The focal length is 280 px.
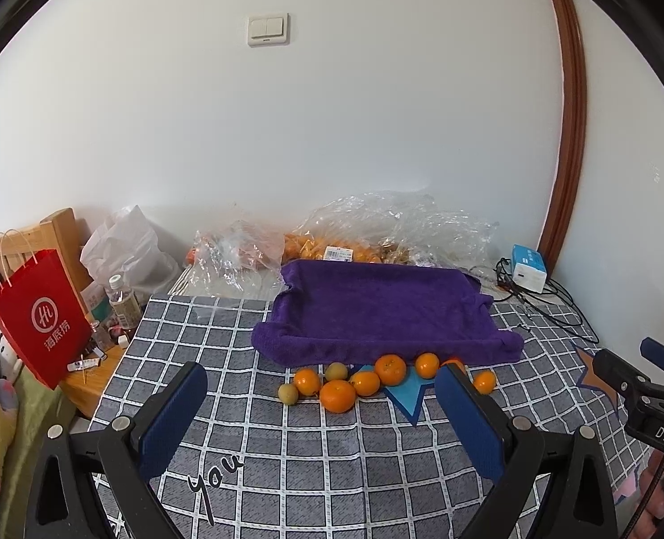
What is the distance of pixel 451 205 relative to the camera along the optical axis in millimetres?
623

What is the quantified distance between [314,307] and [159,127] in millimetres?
575

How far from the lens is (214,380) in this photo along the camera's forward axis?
11.94 inches

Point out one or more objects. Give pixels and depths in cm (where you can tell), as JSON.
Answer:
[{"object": "red paper bag", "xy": [41, 315]}, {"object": "biggest orange", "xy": [337, 397], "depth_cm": 27.6}, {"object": "small green-brown fruit", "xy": [288, 392], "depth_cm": 28.4}, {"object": "blue-and-white box", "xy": [529, 269], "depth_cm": 52.3}, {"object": "purple towel", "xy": [383, 311], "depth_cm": 44.2}, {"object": "grey checked cloth", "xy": [335, 462], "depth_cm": 22.5}]

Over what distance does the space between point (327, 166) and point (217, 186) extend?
0.865ft

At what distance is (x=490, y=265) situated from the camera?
0.588 metres

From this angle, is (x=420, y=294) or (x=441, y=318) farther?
(x=420, y=294)

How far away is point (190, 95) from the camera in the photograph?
18.93 inches

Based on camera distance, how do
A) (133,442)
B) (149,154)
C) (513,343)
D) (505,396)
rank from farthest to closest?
(149,154) > (513,343) > (505,396) > (133,442)

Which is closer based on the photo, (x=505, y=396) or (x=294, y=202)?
(x=505, y=396)

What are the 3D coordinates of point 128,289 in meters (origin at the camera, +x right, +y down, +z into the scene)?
(-0.417, 0.034, 0.451)

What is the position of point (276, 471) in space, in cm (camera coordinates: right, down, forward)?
(-5.2, 19.5, 20.9)

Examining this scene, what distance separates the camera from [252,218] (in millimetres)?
629

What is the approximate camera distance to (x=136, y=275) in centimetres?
50.1

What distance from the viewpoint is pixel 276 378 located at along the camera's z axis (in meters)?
0.319

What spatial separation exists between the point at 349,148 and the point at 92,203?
2.480 ft

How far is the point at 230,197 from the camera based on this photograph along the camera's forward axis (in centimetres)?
60.5

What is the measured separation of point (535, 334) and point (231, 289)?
1.829 feet
